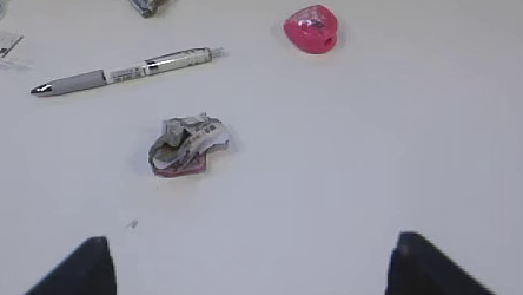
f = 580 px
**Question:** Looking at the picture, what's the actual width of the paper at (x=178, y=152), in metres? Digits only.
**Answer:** 0.04

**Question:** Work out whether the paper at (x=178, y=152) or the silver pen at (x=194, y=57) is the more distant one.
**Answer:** silver pen

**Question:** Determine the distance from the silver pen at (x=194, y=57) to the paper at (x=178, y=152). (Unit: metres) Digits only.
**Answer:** 0.10

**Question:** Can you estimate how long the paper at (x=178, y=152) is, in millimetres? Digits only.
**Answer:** 55

